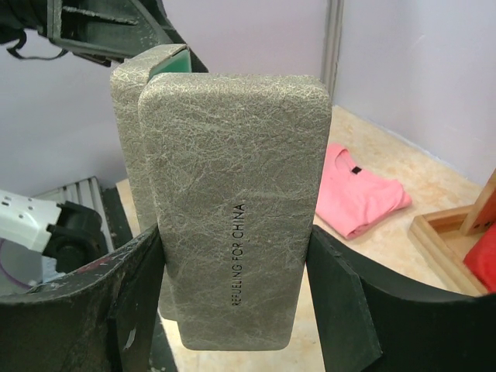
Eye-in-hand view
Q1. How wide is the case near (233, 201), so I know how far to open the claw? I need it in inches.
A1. 2.4 in

